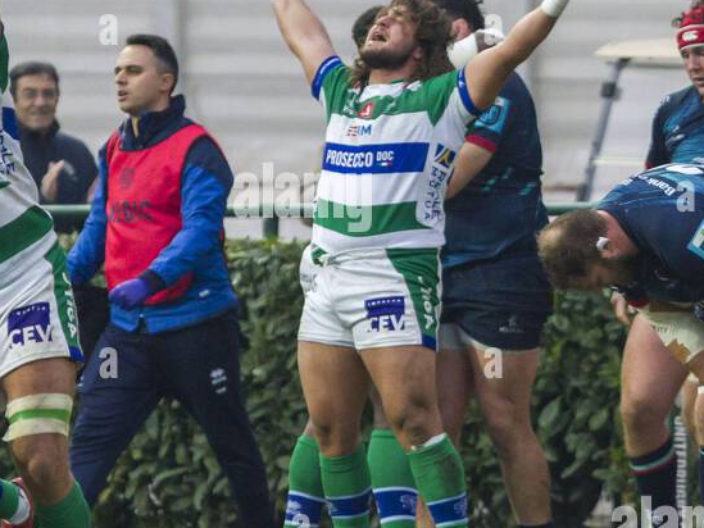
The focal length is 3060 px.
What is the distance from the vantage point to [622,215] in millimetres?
10062

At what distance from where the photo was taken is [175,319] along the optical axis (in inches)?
478

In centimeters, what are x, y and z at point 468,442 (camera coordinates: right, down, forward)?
(52, 79, 1354)

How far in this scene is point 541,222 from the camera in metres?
11.9

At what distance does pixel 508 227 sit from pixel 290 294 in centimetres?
236

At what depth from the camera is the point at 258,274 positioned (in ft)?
45.6

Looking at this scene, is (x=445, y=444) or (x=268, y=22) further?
(x=268, y=22)

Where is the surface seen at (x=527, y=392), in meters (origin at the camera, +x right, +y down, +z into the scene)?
(0.67, 0.49, 11.75)

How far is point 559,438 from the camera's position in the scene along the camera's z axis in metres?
13.5

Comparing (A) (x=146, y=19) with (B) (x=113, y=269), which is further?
(A) (x=146, y=19)

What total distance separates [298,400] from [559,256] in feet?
13.5

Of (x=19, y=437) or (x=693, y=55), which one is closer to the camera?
(x=19, y=437)

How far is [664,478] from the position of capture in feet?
39.4

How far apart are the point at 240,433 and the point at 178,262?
89 cm

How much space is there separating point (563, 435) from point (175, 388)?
2.12m

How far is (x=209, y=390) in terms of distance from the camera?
12.2 meters

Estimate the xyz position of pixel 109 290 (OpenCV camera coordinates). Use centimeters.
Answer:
(-98, 11, 1236)

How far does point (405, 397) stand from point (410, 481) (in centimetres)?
68

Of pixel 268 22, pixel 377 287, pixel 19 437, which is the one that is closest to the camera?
pixel 19 437

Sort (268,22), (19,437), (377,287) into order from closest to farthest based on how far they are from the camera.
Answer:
(19,437), (377,287), (268,22)

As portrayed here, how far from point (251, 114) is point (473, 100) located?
1018 centimetres

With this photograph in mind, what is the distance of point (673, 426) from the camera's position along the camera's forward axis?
1283 cm

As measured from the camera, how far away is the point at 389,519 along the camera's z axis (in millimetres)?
11467
